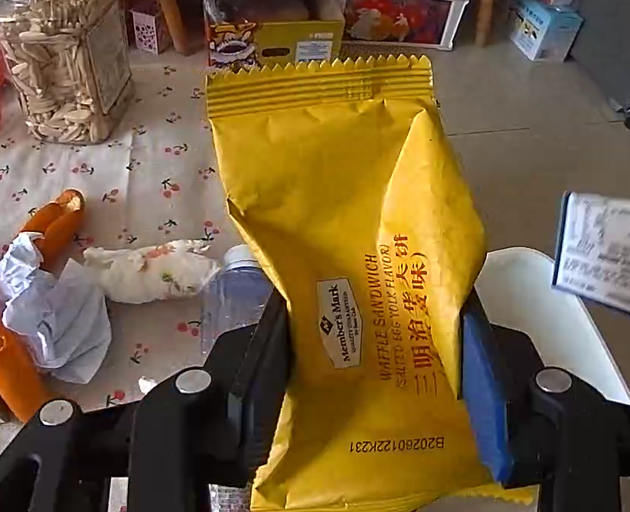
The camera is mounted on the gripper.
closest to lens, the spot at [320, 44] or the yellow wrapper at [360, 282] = yellow wrapper at [360, 282]
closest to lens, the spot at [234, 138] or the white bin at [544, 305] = spot at [234, 138]
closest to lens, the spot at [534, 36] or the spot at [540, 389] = spot at [540, 389]
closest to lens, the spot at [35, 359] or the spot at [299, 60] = spot at [35, 359]
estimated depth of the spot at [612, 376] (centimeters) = 33.2
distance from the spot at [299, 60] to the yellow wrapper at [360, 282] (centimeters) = 88.0
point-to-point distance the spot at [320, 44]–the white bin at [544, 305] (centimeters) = 70.0
